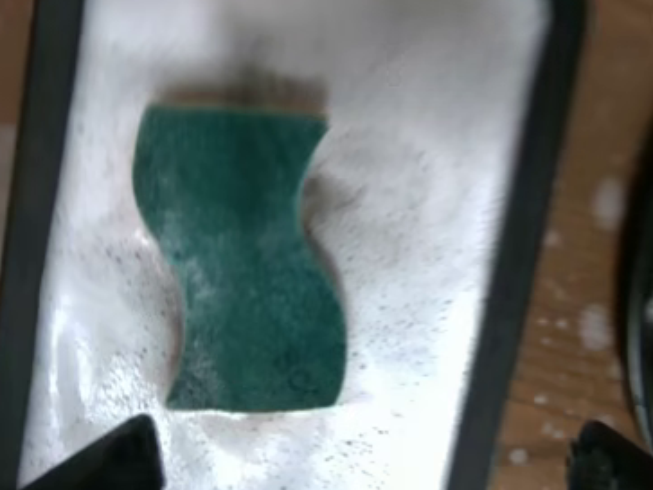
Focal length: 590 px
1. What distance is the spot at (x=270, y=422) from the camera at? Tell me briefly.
The spot at (x=270, y=422) lies at roughly 24.3 centimeters from the camera.
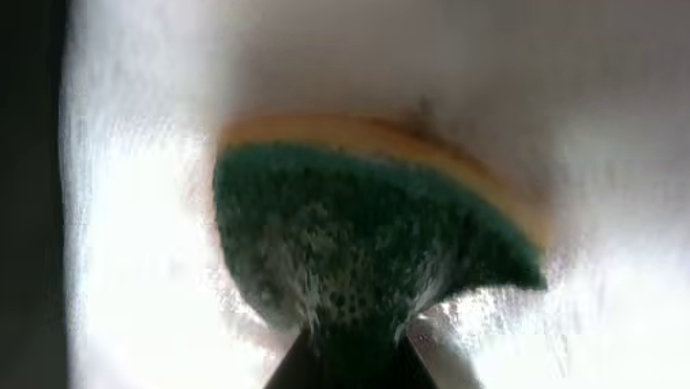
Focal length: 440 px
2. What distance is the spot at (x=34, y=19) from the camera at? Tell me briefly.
The spot at (x=34, y=19) lies at roughly 8.0 centimeters from the camera.
